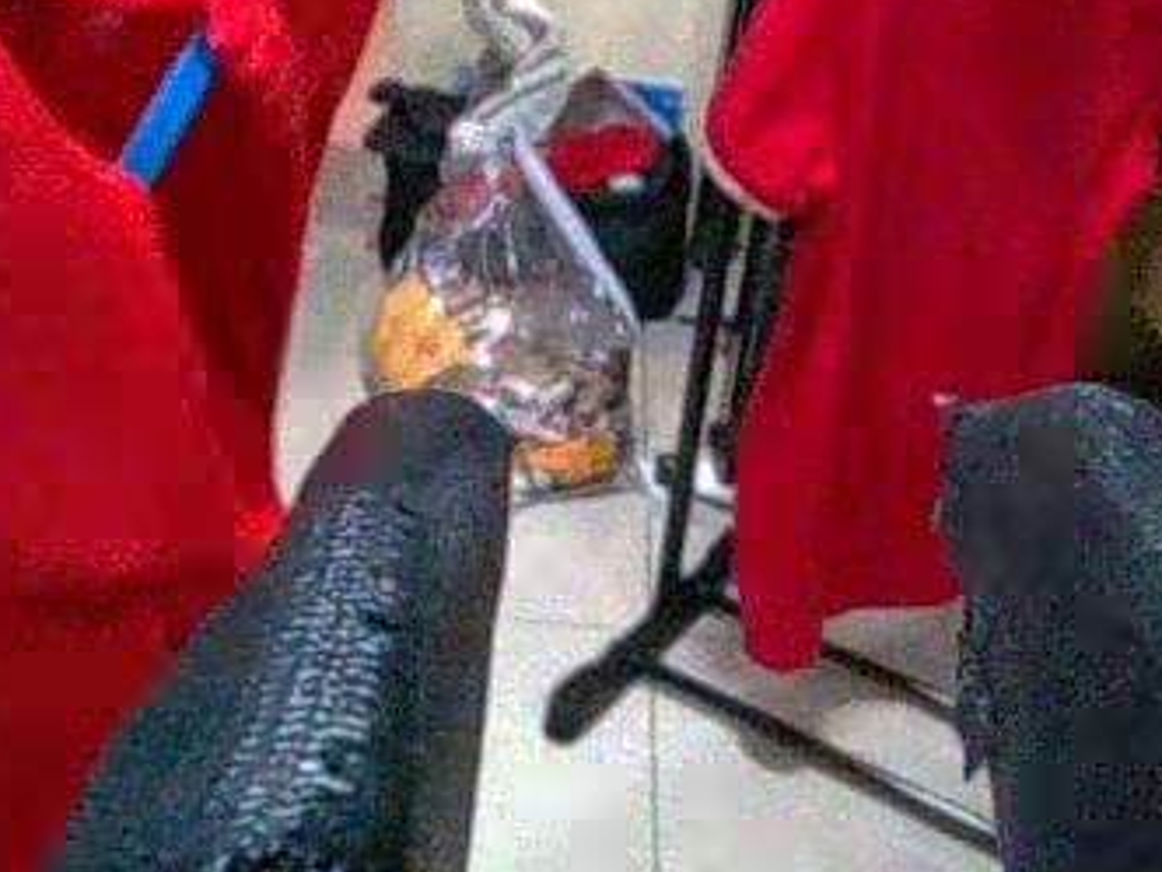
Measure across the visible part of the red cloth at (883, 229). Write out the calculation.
Real size ≈ 32.0 cm
Edge pixels: (712, 157), (1079, 313)
Size in the image = √((1079 - 712)² + (313 - 157)²) = 399 px
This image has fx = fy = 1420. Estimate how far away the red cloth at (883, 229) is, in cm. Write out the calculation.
Depth = focal length × real size / size in the image = 1420 × 32.0 / 399 = 113.9 cm
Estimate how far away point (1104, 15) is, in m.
1.047
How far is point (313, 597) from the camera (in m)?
0.070
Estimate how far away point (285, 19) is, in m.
0.331
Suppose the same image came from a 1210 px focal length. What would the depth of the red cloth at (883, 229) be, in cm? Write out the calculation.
Depth = focal length × real size / size in the image = 1210 × 32.0 / 399 = 97.0 cm
